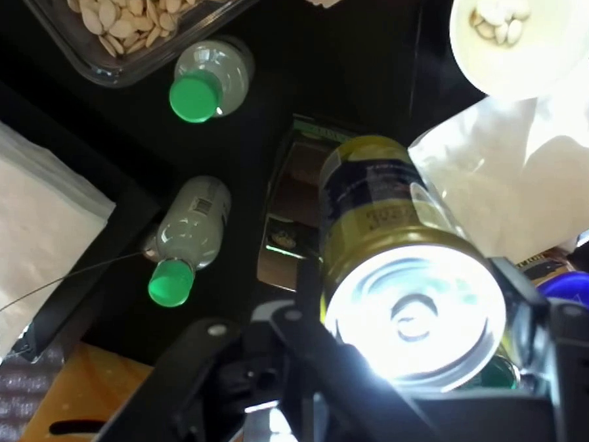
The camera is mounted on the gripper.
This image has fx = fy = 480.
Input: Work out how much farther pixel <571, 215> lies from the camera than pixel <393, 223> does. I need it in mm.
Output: 311 mm
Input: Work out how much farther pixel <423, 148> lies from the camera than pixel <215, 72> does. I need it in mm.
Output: 140 mm
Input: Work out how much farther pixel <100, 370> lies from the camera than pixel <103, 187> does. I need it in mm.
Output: 81 mm
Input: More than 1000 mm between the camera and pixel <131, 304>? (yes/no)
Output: No
